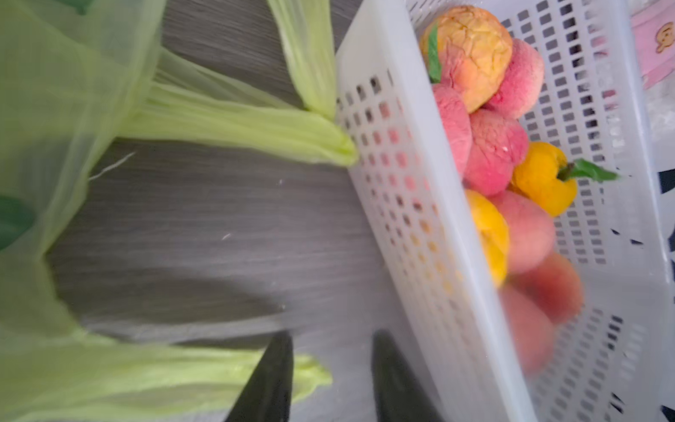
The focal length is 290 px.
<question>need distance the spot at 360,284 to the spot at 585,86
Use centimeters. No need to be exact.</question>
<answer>approx. 26 centimeters</answer>
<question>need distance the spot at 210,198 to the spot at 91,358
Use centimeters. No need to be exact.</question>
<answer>approx. 8 centimeters</answer>
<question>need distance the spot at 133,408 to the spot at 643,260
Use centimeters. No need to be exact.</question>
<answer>approx. 44 centimeters</answer>
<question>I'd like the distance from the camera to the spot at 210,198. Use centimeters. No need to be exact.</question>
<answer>approx. 15 centimeters</answer>
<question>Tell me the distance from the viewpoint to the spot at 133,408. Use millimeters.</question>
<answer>approx. 134 millimeters</answer>
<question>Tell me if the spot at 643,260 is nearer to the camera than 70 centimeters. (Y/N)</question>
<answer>Y</answer>
